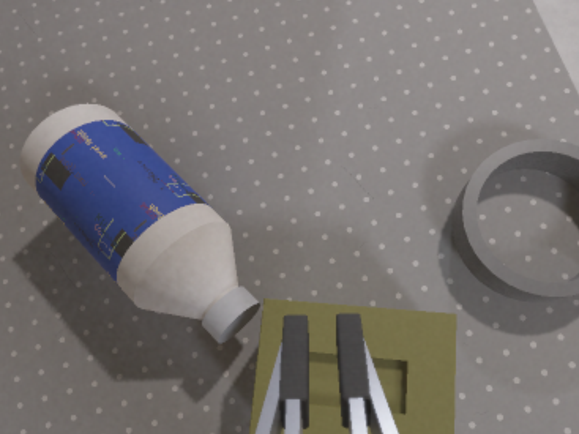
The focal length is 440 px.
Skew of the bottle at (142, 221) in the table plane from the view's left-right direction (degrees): 46 deg
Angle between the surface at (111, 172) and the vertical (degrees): 75 deg
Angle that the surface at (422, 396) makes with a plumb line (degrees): 90 deg
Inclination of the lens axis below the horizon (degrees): 71 deg
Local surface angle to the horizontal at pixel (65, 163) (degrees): 9 deg
